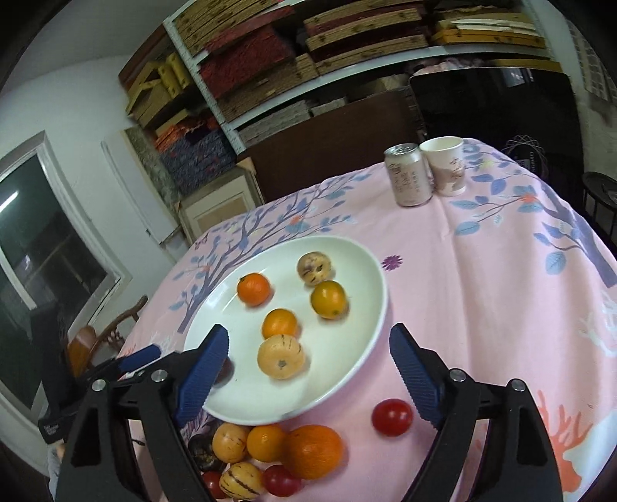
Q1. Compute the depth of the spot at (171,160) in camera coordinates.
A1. 129.8 centimeters.

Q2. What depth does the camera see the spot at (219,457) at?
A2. 14.2 centimeters.

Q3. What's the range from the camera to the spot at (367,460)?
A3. 12.7 centimeters.

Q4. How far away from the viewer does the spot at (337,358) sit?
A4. 20.2 centimeters.

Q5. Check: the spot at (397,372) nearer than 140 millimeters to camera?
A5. No.

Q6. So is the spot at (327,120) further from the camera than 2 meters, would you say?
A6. No.

